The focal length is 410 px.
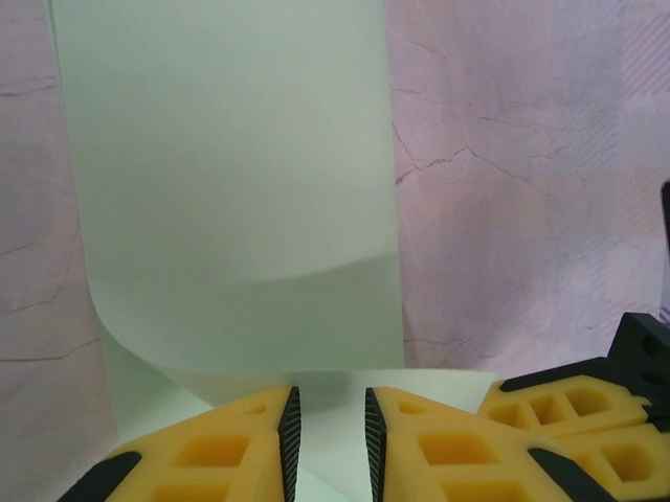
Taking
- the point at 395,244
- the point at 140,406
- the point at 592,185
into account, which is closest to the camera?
the point at 140,406

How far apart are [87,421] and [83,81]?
0.071 m

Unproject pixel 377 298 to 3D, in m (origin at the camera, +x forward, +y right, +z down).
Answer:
(0.145, 0.017, 0.016)

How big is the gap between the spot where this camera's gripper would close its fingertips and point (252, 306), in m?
0.035

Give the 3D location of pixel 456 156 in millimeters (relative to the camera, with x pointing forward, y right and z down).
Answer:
(169, 53, -39)

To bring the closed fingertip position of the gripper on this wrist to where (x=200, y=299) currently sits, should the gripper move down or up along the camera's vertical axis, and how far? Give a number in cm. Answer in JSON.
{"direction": "up", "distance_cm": 2.3}

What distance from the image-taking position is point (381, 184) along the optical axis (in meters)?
0.141

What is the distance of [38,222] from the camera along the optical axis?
0.079 m

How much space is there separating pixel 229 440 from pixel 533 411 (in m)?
0.098

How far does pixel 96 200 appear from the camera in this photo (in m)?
0.085

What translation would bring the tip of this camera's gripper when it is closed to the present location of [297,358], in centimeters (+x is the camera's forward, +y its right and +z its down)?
(3.1, -1.0, -0.3)

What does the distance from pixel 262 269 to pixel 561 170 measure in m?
0.208

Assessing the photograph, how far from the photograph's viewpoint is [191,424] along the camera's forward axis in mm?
71

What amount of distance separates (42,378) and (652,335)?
0.579ft

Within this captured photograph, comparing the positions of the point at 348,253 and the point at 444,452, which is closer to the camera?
the point at 444,452

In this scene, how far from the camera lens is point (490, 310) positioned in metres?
0.200

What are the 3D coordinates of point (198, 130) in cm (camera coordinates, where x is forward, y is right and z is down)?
(9.7, -3.1, -2.9)

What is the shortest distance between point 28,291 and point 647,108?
0.444m

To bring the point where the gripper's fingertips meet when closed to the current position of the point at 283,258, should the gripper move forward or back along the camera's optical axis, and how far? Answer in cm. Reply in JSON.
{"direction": "forward", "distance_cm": 2.4}

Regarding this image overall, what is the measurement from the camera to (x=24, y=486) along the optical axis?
0.082m

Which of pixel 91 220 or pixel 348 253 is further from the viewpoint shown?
pixel 348 253

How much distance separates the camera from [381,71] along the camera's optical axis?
0.443ft

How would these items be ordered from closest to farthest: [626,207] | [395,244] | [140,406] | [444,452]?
1. [444,452]
2. [140,406]
3. [395,244]
4. [626,207]

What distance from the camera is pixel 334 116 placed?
0.124 m

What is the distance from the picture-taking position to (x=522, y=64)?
0.649ft

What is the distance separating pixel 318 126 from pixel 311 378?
2.80 inches
